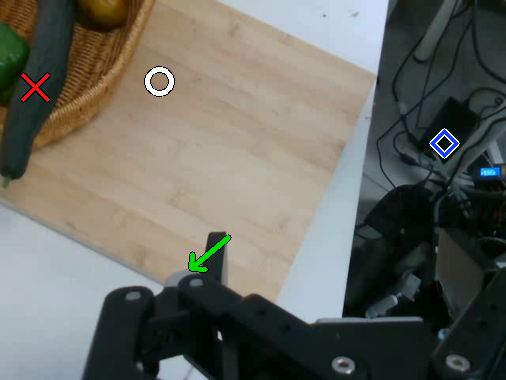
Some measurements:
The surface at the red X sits 404mm from the camera.
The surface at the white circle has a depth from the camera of 556mm.
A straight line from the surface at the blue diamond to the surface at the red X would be 1160mm long.
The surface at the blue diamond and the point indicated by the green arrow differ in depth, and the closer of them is the point indicated by the green arrow.
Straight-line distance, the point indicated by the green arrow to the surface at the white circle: 227mm.
